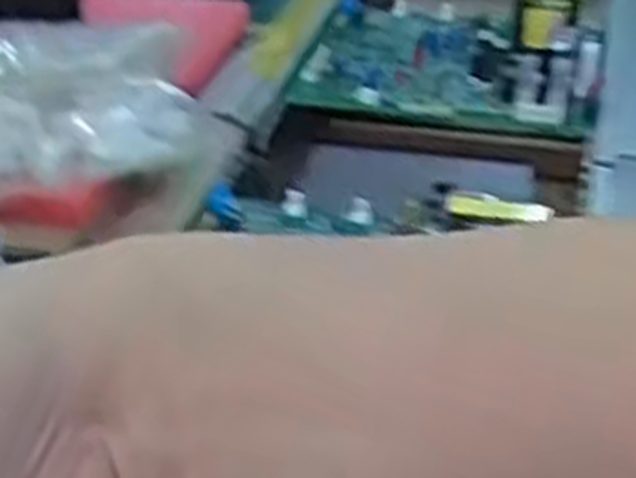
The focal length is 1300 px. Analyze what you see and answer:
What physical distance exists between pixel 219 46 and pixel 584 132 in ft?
0.833

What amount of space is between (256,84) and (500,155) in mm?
253

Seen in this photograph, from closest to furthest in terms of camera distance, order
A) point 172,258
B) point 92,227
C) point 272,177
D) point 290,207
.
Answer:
1. point 172,258
2. point 92,227
3. point 290,207
4. point 272,177

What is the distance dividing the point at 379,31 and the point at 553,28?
126mm

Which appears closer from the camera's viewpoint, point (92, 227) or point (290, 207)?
point (92, 227)

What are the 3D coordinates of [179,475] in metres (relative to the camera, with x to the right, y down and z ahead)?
(-0.022, 0.038, 0.207)

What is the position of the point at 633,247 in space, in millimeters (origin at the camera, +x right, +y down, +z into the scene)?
(66, 2, 273)

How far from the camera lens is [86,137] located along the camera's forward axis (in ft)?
2.033

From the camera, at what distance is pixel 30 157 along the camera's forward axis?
0.612 metres

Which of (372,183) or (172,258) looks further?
(372,183)

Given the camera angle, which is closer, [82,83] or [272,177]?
[82,83]

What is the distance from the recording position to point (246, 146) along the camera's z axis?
29.64 inches

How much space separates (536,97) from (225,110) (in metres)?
0.190

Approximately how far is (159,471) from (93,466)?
1.4 cm

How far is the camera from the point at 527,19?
34.73 inches

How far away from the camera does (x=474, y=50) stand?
0.876 m

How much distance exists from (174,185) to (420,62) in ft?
0.983

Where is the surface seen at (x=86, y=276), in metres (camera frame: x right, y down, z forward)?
(-0.034, 0.006, 0.193)

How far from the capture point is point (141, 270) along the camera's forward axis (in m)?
0.203

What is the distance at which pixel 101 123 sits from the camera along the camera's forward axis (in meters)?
0.626

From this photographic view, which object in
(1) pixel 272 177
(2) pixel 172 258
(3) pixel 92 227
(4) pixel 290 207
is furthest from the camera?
(1) pixel 272 177

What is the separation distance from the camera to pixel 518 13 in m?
0.892

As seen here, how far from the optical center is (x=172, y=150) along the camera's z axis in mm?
650
